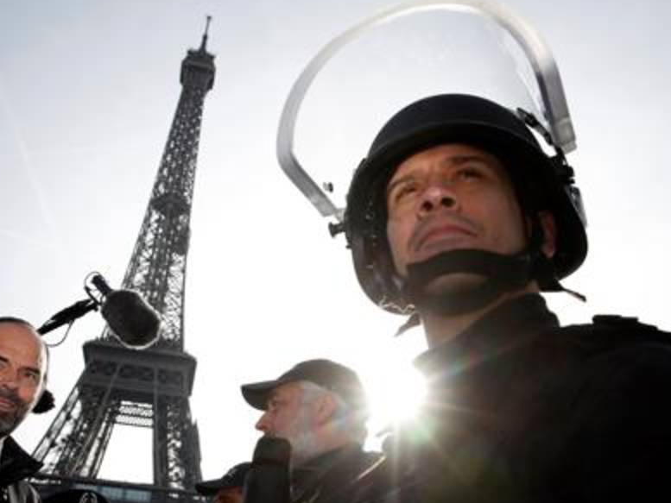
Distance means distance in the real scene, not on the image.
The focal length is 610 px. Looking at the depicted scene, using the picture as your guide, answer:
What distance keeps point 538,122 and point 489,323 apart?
1.22m

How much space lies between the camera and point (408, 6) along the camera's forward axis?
291cm

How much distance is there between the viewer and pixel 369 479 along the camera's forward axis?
181 centimetres

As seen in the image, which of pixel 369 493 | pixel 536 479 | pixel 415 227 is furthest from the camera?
pixel 415 227

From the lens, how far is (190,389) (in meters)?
41.1

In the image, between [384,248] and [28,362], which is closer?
[384,248]

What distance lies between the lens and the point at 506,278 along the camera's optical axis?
1.94m

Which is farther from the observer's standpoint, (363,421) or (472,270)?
(363,421)

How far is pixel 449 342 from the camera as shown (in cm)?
187

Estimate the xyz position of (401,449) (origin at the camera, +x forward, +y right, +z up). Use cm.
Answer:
(167, 18, -55)

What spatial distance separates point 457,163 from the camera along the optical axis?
229 cm

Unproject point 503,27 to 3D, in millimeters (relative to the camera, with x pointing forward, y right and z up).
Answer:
(2778, 760, 1017)

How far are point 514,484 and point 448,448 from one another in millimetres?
255

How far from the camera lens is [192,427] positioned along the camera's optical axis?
38.2 meters

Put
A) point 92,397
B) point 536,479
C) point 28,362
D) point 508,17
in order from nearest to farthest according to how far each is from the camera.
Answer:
point 536,479 → point 508,17 → point 28,362 → point 92,397

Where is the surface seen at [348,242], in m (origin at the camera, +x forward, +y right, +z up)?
(2.88, 0.06, 0.04)

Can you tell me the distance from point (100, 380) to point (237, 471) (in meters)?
36.1

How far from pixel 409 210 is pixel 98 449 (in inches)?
1673

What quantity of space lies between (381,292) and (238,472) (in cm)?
446

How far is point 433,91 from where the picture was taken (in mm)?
2915

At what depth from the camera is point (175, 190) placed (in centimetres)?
5166

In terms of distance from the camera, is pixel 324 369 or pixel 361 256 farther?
pixel 324 369

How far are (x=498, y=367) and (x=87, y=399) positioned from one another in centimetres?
4126
